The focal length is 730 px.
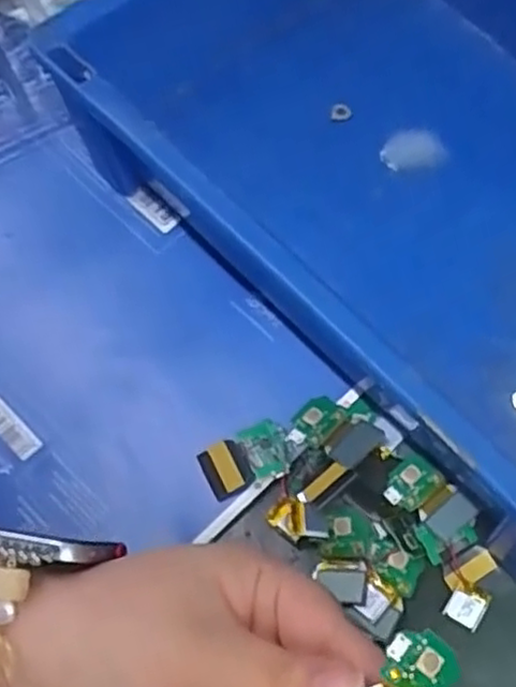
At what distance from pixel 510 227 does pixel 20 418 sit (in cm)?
23.6

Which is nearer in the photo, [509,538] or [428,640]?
[428,640]

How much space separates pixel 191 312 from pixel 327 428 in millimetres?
85

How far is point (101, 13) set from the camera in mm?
334

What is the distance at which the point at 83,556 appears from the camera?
239 millimetres

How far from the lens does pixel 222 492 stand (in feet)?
1.01

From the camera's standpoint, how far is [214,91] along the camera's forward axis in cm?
39.3

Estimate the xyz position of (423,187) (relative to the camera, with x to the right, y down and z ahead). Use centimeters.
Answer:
(7.8, -7.0, 34.8)

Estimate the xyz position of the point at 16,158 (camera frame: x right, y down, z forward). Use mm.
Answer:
(-109, -82, 390)

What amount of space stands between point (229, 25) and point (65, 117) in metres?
0.09

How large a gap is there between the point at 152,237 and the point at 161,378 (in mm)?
71

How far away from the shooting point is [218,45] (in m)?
0.38

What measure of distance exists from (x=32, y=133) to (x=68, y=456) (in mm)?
159

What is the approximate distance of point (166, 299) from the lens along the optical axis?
35.2 cm

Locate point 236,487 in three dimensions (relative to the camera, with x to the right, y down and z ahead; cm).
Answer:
(-0.8, 6.1, 30.5)

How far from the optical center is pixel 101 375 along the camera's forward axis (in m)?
0.34

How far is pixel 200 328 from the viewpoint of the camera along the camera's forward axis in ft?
1.13

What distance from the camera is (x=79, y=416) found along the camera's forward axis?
33.5cm
